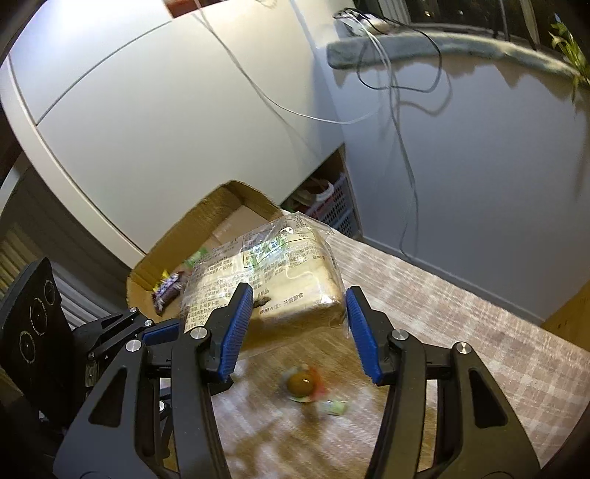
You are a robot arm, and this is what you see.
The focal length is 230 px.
Input: If you stretched a string from the green wrapped sweet at (334, 407) straight to the box at (236, 195), how long would it be (inches)?
Output: 14.0
Input: how far apart the loaf at (291, 280) and the small jelly cup at (302, 383)
Report lengths in inches.
Output: 5.2
Input: Need the farther of the small jelly cup at (302, 383) and the box at (236, 195) from the camera.
Output: box
Input: Need the farther of the loaf at (291, 280) and the green wrapped sweet at (334, 407) from the camera.
Output: green wrapped sweet
